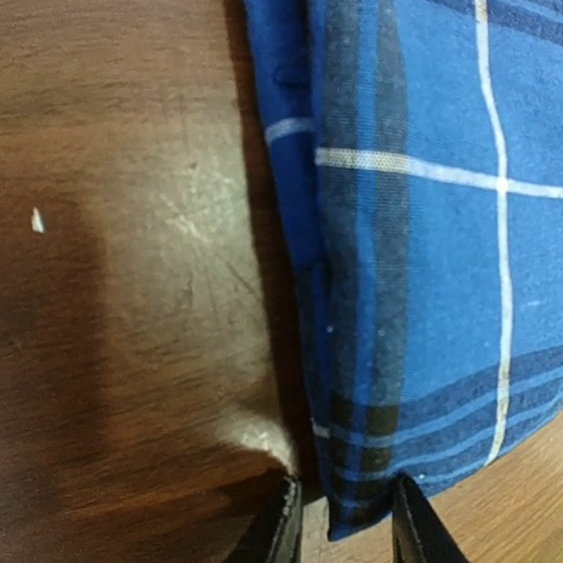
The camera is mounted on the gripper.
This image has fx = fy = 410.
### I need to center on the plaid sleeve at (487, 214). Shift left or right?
right

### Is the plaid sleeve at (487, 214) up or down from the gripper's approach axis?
up

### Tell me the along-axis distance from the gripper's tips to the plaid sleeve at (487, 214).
25 millimeters

